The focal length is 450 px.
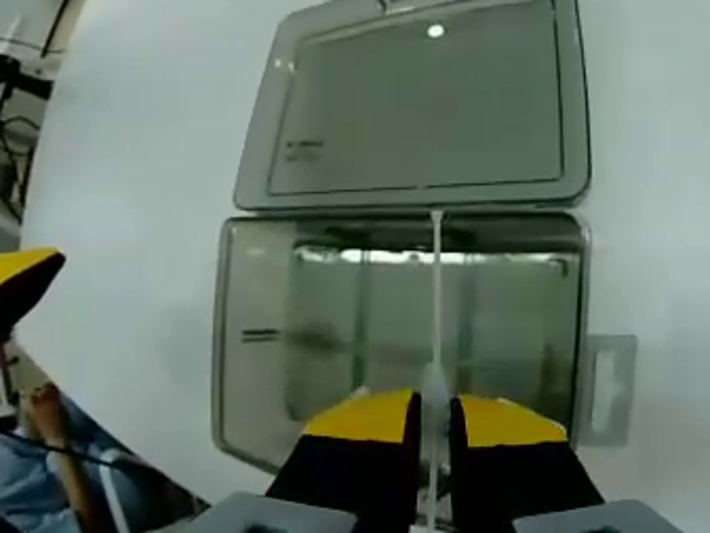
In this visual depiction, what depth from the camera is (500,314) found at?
0.587 ft

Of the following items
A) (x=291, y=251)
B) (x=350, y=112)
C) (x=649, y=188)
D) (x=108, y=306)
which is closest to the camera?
(x=649, y=188)

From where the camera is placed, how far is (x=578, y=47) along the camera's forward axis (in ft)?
0.446

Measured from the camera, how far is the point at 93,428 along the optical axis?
2.727 feet

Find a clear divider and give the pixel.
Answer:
(435, 314)

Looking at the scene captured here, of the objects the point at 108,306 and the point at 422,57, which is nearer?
the point at 422,57

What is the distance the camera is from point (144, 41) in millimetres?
401

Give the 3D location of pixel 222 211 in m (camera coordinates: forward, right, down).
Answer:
(0.283, -0.088, -0.033)

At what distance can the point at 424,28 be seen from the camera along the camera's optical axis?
0.612ft

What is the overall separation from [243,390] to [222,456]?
0.090m

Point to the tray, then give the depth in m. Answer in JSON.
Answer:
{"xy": [268, 323], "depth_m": 0.233}

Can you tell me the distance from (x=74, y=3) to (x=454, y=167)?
5.110 meters

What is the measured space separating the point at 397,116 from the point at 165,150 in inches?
9.06

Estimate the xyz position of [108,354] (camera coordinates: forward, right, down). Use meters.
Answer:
(0.366, -0.231, 0.089)

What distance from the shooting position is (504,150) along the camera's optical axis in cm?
15.7

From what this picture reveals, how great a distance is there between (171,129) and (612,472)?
1.214ft

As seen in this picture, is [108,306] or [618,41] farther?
[108,306]

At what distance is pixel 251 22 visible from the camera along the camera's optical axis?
294 mm

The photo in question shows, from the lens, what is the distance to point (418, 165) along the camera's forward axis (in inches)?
6.97
